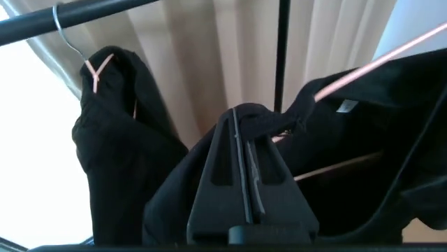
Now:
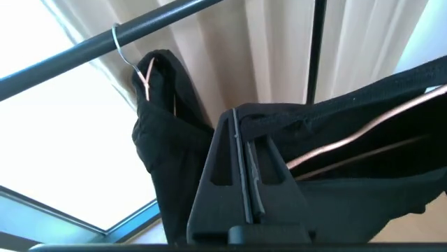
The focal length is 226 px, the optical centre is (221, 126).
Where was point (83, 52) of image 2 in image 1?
[16, 27]
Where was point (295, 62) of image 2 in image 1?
[267, 79]
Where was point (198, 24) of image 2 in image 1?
[167, 31]
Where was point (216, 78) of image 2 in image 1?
[185, 88]
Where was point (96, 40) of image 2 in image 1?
[32, 17]
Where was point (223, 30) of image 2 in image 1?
[193, 38]
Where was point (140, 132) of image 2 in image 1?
[79, 126]
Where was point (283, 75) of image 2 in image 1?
[254, 91]
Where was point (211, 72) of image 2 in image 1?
[179, 81]
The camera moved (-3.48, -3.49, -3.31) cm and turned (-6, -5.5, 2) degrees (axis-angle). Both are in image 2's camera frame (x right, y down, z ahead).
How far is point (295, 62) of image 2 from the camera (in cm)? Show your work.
In image 1: (267, 79)
Lens distortion: small
Without the rotation = (267, 79) rotated by (6, 5.5, -2) degrees = (290, 50)
Disparity in y = 50 − 62 = -12 px
Pixels from centre = 50 − 126 = -76 px
Depth = (focal length × move down − pixels from centre × move ahead) / disparity = (226 × (-3.49) − (-76) × (-3.31)) / (-12) = (-788.74 − 251.56) / (-12) = -1040.3 / (-12) = 86.7 cm
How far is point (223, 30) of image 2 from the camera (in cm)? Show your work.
In image 1: (193, 38)
Lens distortion: small
Without the rotation = (193, 38) rotated by (6, 5.5, -2) degrees = (210, 11)
Disparity in y = 11 − 30 = -19 px
Pixels from centre = 11 − 126 = -115 px
Depth = (focal length × move down − pixels from centre × move ahead) / disparity = (226 × (-3.49) − (-115) × (-3.31)) / (-19) = (-788.74 − 380.65) / (-19) = -1169.39 / (-19) = 61.5 cm
